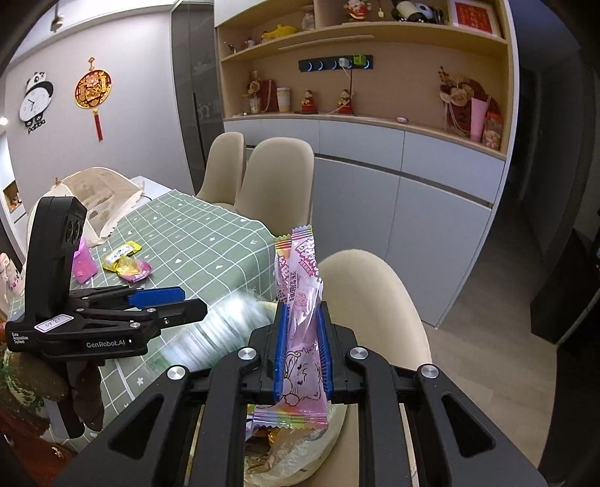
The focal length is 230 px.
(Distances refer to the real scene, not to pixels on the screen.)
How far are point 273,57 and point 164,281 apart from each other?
1588 mm

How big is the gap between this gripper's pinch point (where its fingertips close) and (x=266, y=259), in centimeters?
38.6

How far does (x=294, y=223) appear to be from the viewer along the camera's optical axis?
3.003ft

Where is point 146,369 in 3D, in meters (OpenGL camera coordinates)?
(-0.234, -0.178, -0.259)

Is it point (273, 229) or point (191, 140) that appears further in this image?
point (191, 140)

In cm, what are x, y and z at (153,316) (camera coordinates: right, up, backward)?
(-10.3, -4.5, -13.5)

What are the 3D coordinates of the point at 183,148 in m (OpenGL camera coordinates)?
(-1.215, 1.083, -2.022)

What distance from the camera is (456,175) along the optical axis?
0.708m

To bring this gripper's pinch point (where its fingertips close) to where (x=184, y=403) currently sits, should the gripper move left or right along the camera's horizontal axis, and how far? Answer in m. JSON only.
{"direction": "left", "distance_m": 0.037}

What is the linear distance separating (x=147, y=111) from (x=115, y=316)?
7.798 ft

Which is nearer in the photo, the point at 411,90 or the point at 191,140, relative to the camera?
the point at 411,90

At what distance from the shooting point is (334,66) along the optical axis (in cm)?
98.2

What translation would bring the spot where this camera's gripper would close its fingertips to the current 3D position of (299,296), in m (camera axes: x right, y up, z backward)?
(-0.002, 0.011, 0.001)

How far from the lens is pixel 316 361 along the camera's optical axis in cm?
10.3

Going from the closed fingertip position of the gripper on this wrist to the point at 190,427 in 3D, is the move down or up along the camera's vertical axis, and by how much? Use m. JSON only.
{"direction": "down", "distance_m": 0.020}

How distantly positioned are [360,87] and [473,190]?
2.593ft

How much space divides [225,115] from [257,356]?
1.746 metres

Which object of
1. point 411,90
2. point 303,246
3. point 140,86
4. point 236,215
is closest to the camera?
point 303,246

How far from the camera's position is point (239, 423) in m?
0.049

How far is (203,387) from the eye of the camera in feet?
0.209

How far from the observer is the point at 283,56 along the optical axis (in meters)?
1.125

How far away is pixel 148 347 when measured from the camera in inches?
11.50

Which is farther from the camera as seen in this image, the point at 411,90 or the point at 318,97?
the point at 318,97

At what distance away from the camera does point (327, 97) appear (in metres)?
1.135

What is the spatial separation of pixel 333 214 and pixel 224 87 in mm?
1193

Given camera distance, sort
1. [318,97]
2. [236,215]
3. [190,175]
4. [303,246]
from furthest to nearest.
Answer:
[190,175] > [318,97] > [236,215] > [303,246]

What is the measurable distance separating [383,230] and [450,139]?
0.541 meters
